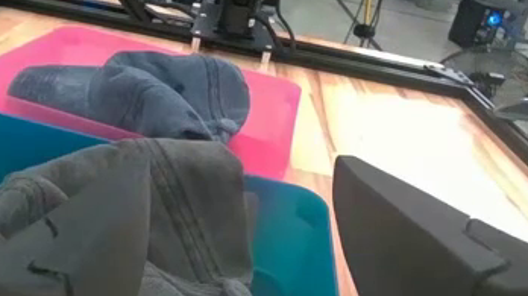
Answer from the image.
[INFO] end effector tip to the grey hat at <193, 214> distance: 0.139 meters
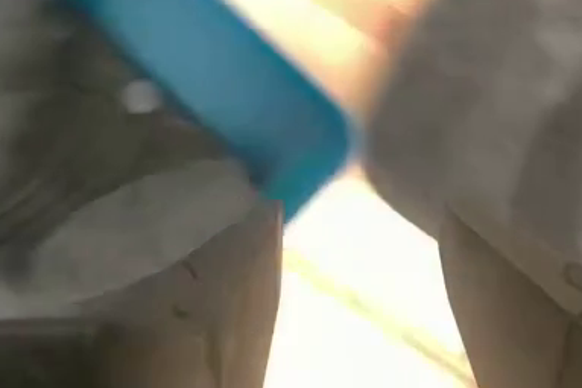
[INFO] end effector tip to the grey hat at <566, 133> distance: 0.178 meters
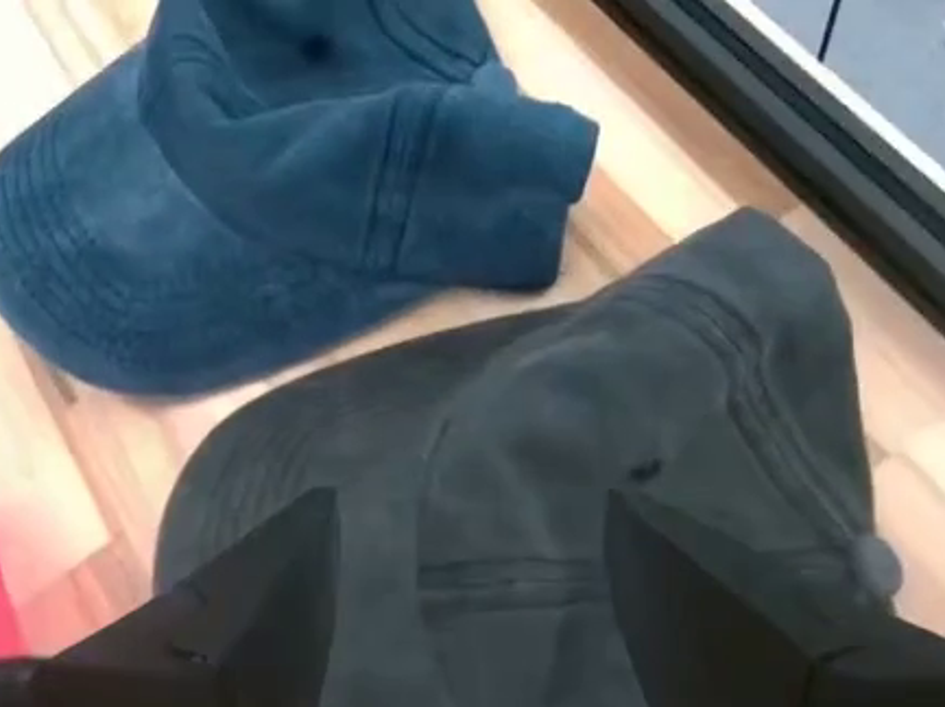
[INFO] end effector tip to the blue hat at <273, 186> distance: 0.133 meters
